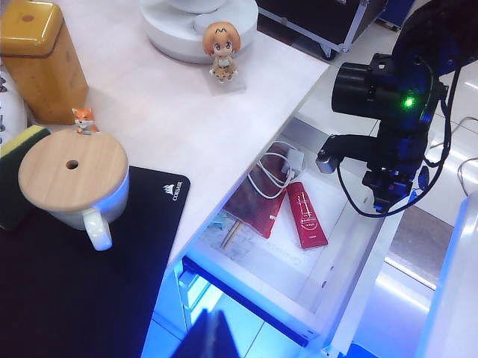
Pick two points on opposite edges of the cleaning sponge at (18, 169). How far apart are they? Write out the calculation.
Real size: about 11.6 cm
Edges: (5, 229), (28, 128)
Size in pixels = sqrt((28 - 5)^2 + (229 - 128)^2) = 104 px
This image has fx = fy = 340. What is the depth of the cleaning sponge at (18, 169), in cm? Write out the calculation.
Distance = focal length * real size / size in pixels = 340 * 11.6 / 104 = 37.9 cm
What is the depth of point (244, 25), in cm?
57.6
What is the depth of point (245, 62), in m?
0.602
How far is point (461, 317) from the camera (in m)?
0.392
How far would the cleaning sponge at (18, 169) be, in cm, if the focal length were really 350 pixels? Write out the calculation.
Distance = focal length * real size / size in pixels = 350 * 11.6 / 104 = 39.0 cm
